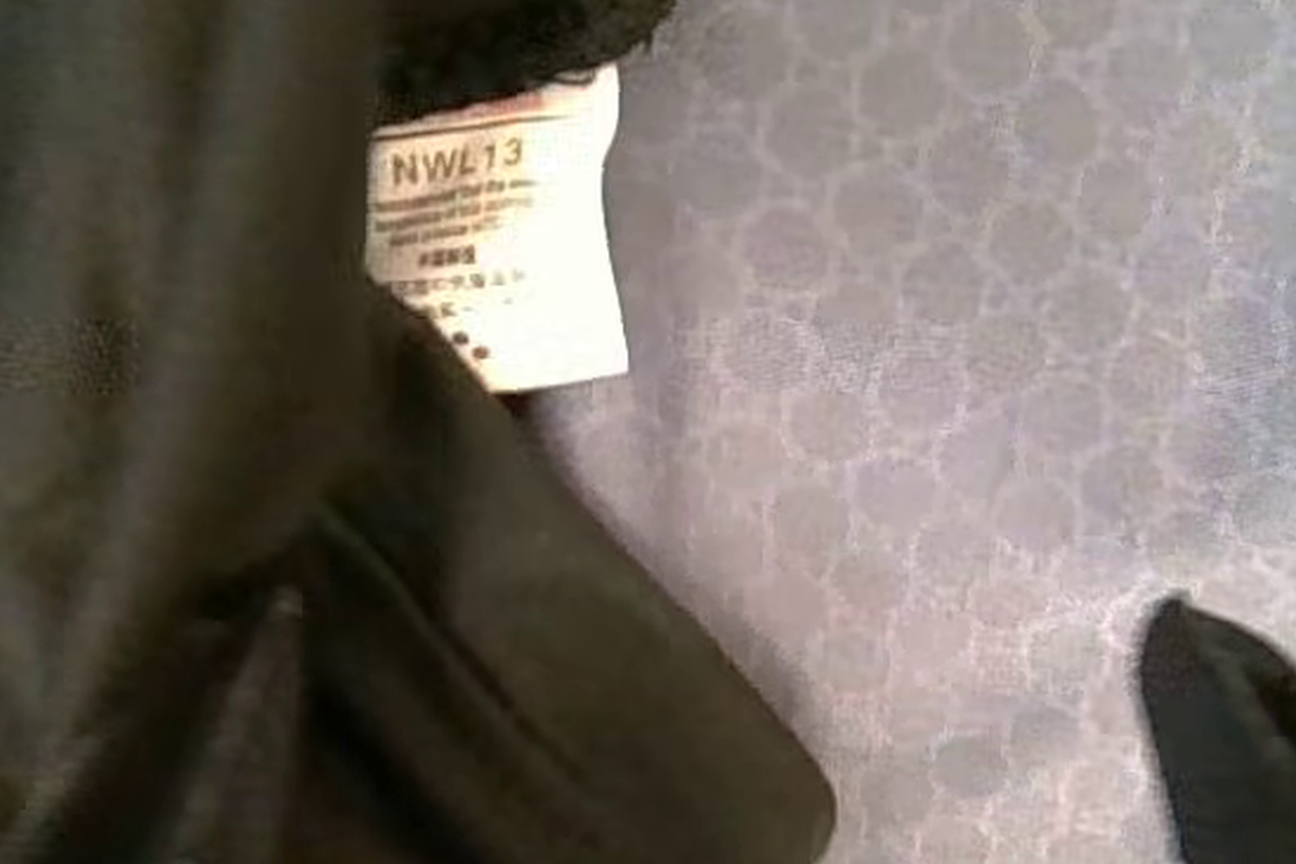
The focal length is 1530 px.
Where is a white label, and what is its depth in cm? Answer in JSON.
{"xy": [501, 227], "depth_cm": 13.6}
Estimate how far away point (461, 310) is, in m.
0.14
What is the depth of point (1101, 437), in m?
0.14
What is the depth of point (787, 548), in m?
0.15
